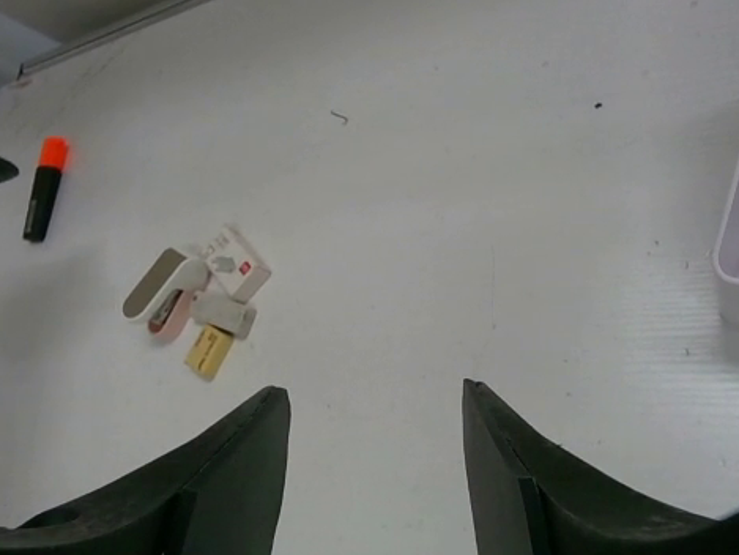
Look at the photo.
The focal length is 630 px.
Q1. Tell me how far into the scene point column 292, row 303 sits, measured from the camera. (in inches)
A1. 16.7 in.

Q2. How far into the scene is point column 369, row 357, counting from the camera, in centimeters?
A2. 38.0 cm.

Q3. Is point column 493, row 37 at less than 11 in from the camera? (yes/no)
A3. No.

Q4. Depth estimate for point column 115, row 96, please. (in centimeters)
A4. 62.3 cm.

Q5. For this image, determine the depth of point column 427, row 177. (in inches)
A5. 15.8 in.

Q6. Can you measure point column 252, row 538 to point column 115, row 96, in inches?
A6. 23.8 in.

